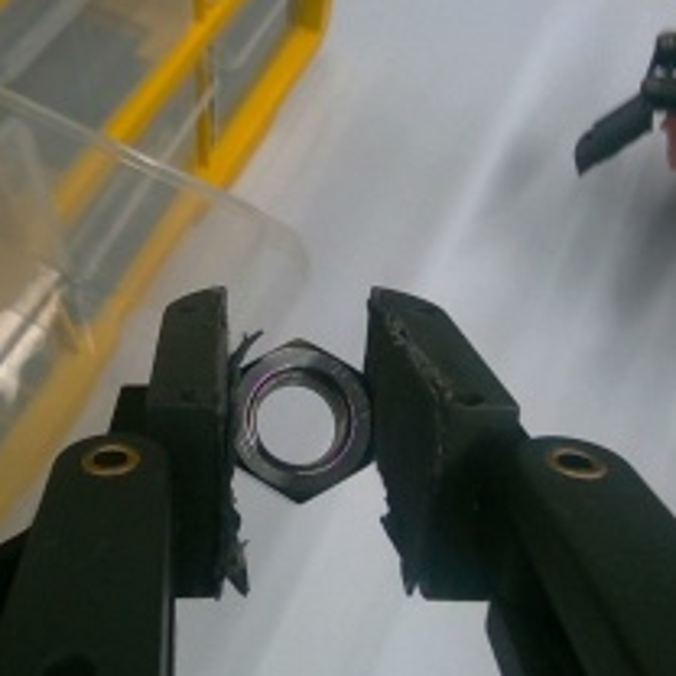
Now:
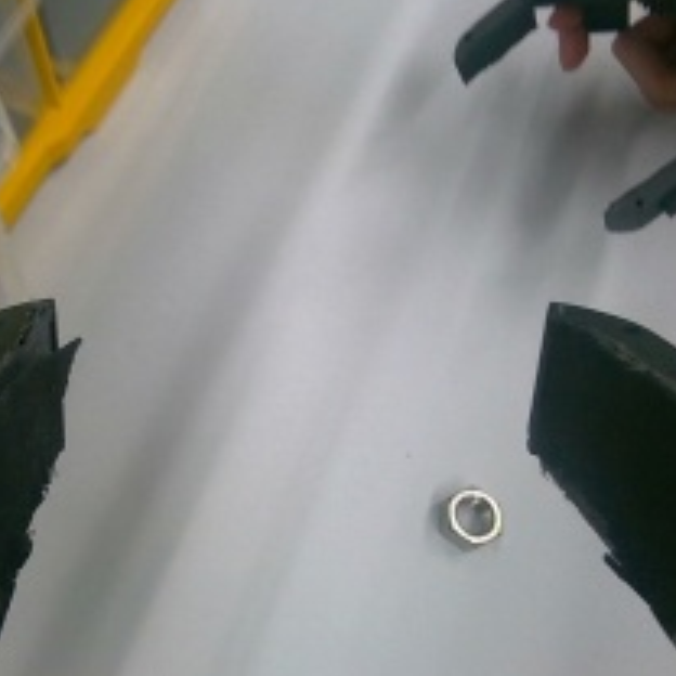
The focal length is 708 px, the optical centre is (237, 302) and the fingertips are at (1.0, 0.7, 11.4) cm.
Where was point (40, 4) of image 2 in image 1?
[218, 89]
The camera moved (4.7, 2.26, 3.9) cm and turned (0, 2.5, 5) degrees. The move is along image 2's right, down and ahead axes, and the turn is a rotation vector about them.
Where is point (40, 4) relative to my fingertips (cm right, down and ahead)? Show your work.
Match in image 1: (218, 89)
Lens distortion: small
With the camera's turn undone = (218, 89) rotated by (0, -2.5, -5) degrees = (169, 92)
Parallax in x = 169 - 40 = 129 px
Pixels from centre = 169 - 237 = -68 px
Depth = (focal length * move right - pixels from centre * move ahead) / parallax = (708 * 4.7 - (-68) * 3.9) / 129 = (3327.6 - (-265.2)) / 129 = 3592.8 / 129 = 27.9 cm
Right of the camera = (x - centre x) * depth / focal length = (40 - 237) * 27.9 / 708 = -7.8 cm
Down from the camera = (y - centre y) * depth / focal length = (4 - 302) * 27.9 / 708 = -11.7 cm
From the fingertips = (right, down, depth) - fingertips = (-7.8, -11.7, 27.9) - (1.0, 0.7, 11.4) = (-8.8, -12.4, 16.5) cm
Between the fingers? no
